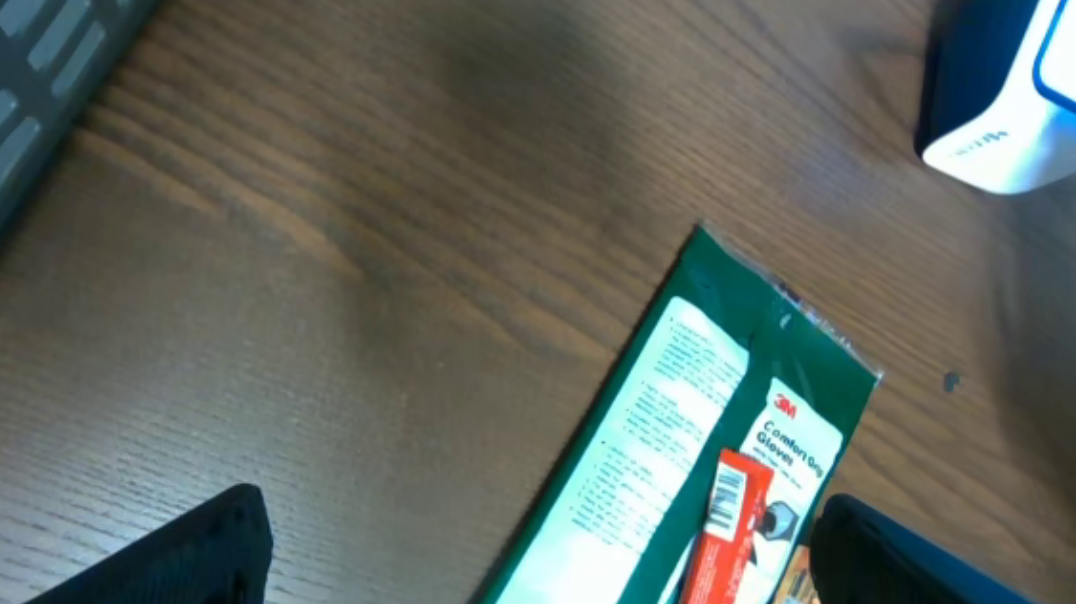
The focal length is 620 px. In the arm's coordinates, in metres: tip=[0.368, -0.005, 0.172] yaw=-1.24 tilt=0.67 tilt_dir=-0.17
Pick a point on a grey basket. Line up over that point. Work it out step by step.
Grey basket: at (33, 21)
Where the gripper would land: (388, 436)
Offset right in the image ≈ -0.106 m
Offset up in the image ≈ 0.114 m
Image right, in the arm's axes = (cos(yaw), sin(yaw)) = (cos(-1.24), sin(-1.24)) = (0.325, -0.946)
Image up, in the arm's axes = (-sin(yaw), cos(yaw)) = (0.946, 0.325)
Move = offset right * image right + offset up * image up = -0.106 * (0.325, -0.946) + 0.114 * (0.946, 0.325) = (0.073, 0.137) m
New position = tip + move = (0.368, -0.005) + (0.073, 0.137) = (0.441, 0.132) m
Length of the move = sqrt(0.073^2 + 0.137^2) = 0.155 m
Lined up to begin with (within 0.02 m)? 0.155 >= 0.02, so no
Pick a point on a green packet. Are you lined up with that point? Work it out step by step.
Green packet: at (738, 375)
Where the gripper would land: (388, 436)
Offset right in the image ≈ 0.169 m
Offset up in the image ≈ 0.029 m
Image right, in the arm's axes = (cos(yaw), sin(yaw)) = (cos(-1.24), sin(-1.24)) = (0.325, -0.946)
Image up, in the arm's axes = (-sin(yaw), cos(yaw)) = (0.946, 0.325)
Move = offset right * image right + offset up * image up = 0.169 * (0.325, -0.946) + 0.029 * (0.946, 0.325) = (0.082, -0.150) m
New position = tip + move = (0.368, -0.005) + (0.082, -0.150) = (0.450, -0.155) m
Length of the move = sqrt(0.082^2 + (-0.150)^2) = 0.171 m
Lined up (within 0.02 m)? 0.171 >= 0.02, so no
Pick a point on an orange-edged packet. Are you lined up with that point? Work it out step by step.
Orange-edged packet: at (742, 476)
Where the gripper would land: (388, 436)
Offset right in the image ≈ 0.166 m
Offset up in the image ≈ -0.020 m
Image right, in the arm's axes = (cos(yaw), sin(yaw)) = (cos(-1.24), sin(-1.24)) = (0.325, -0.946)
Image up, in the arm's axes = (-sin(yaw), cos(yaw)) = (0.946, 0.325)
Move = offset right * image right + offset up * image up = 0.166 * (0.325, -0.946) + (-0.020) * (0.946, 0.325) = (0.035, -0.164) m
New position = tip + move = (0.368, -0.005) + (0.035, -0.164) = (0.403, -0.169) m
Length of the move = sqrt(0.035^2 + (-0.164)^2) = 0.168 m
Lined up (within 0.02 m)? 0.168 >= 0.02, so no
